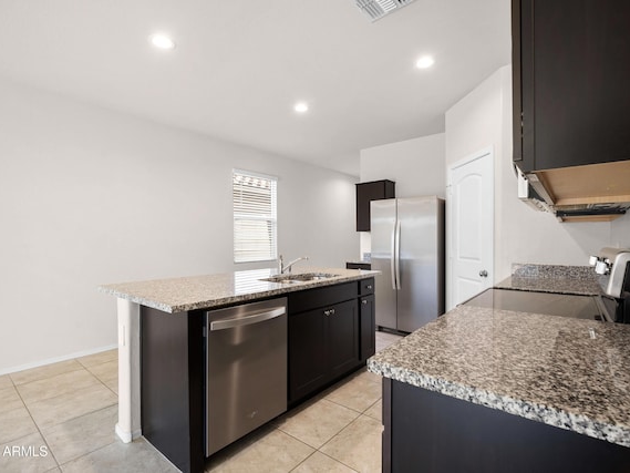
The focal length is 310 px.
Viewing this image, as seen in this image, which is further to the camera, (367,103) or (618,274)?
(367,103)

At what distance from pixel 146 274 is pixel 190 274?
23.3 inches

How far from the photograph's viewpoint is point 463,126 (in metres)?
3.31

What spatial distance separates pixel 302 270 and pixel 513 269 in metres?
1.91

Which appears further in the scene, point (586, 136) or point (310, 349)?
point (310, 349)

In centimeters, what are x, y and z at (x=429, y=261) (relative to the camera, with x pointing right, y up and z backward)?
(141, -31, -378)

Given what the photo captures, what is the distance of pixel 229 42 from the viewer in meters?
2.42

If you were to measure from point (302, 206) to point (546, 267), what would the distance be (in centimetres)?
419

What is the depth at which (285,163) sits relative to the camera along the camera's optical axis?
566cm

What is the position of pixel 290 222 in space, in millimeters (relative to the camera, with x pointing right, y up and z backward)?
(-440, 267, -5743)

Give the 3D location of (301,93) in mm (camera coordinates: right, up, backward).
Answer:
(-134, 1499, -3264)

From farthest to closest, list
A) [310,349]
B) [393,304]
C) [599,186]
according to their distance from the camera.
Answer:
1. [393,304]
2. [310,349]
3. [599,186]

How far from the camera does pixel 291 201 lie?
577 centimetres

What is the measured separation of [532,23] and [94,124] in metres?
4.15

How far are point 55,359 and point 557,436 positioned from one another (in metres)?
4.19

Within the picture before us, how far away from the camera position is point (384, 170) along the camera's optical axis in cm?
504

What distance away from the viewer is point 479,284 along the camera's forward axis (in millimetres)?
3062

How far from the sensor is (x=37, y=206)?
3.16 metres

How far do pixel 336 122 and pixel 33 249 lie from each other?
3.58 metres

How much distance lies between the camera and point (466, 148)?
3.27m

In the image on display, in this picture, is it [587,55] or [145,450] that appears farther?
[145,450]

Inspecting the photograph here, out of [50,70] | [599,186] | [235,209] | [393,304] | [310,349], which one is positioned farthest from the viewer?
[235,209]

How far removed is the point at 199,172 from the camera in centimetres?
443
